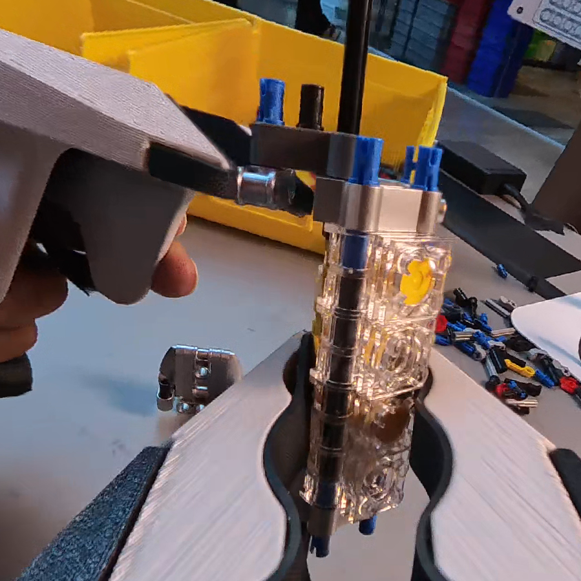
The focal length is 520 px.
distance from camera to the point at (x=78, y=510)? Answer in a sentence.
In camera coordinates, the point at (x=78, y=510) has a depth of 21.3 cm.

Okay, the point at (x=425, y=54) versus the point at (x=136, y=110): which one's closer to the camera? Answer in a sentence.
For the point at (x=425, y=54) versus the point at (x=136, y=110), closer to the camera is the point at (x=136, y=110).

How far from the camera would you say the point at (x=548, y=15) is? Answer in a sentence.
The image puts the point at (x=548, y=15) at a depth of 34.5 cm.

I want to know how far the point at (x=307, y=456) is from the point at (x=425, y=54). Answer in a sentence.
The direct distance between the point at (x=307, y=456) and the point at (x=425, y=54) works out to 571.8 cm.

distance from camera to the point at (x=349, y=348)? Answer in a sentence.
From where the picture was taken, the point at (x=349, y=348) is about 10.5 cm away.

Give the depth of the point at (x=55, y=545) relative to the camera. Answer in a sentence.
In camera coordinates, the point at (x=55, y=545) has a depth of 7.5 cm.

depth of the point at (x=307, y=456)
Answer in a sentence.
The z-distance from the camera to the point at (x=307, y=456) is 11.2 cm.

